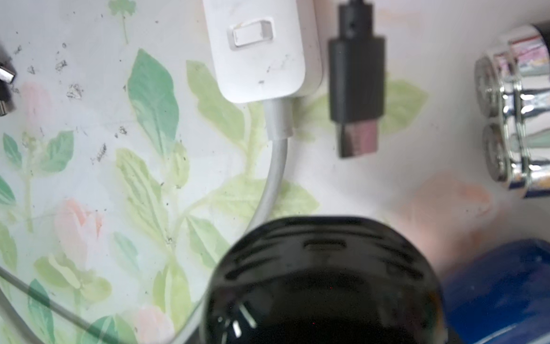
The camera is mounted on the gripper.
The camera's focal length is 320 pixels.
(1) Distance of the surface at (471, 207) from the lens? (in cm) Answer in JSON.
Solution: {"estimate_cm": 13.3}
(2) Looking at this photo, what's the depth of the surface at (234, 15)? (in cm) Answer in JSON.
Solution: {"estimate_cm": 12.8}
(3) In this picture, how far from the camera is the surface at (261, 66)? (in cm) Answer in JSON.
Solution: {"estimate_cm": 12.8}
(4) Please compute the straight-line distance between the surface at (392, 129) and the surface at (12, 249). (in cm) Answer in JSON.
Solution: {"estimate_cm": 28.1}
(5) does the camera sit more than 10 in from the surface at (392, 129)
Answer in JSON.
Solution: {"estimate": false}
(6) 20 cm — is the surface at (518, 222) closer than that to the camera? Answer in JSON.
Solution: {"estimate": true}
